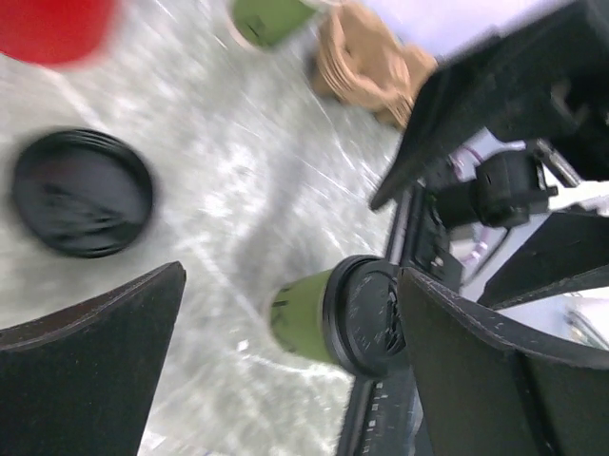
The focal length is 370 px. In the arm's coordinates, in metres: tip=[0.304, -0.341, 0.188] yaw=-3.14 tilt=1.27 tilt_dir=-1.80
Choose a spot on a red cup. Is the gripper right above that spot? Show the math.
Red cup: pixel (43, 32)
Where the gripper would land: (162, 308)
Gap right in the picture ~ -0.110 m
Gap up in the picture ~ 0.164 m
Picture right, in the arm's axes = (cos(yaw), sin(yaw)) = (cos(-3.14), sin(-3.14)) = (-1.000, -0.002)
Picture up, in the arm's axes = (-sin(yaw), cos(yaw)) = (0.002, -1.000)
Move = gap right * picture right + gap up * picture up = -0.110 * (-1.000, -0.002) + 0.164 * (0.002, -1.000) = (0.110, -0.164) m
Goal = tip + move = (0.304, -0.341) + (0.110, -0.164) = (0.414, -0.505) m
Length of the move = sqrt(0.110**2 + (-0.164)**2) = 0.197 m
Lined up (within 0.02 m)? 0.197 >= 0.02, so no
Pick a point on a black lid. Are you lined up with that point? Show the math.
Black lid: pixel (81, 192)
Where the gripper would land: (162, 308)
Gap right in the picture ~ -0.070 m
Gap up in the picture ~ 0.071 m
Picture right, in the arm's axes = (cos(yaw), sin(yaw)) = (cos(-3.14), sin(-3.14)) = (-1.000, -0.002)
Picture up, in the arm's axes = (-sin(yaw), cos(yaw)) = (0.002, -1.000)
Move = gap right * picture right + gap up * picture up = -0.070 * (-1.000, -0.002) + 0.071 * (0.002, -1.000) = (0.070, -0.071) m
Goal = tip + move = (0.304, -0.341) + (0.070, -0.071) = (0.374, -0.412) m
Length of the move = sqrt(0.070**2 + (-0.071)**2) = 0.100 m
Lined up (within 0.02 m)? 0.100 >= 0.02, so no
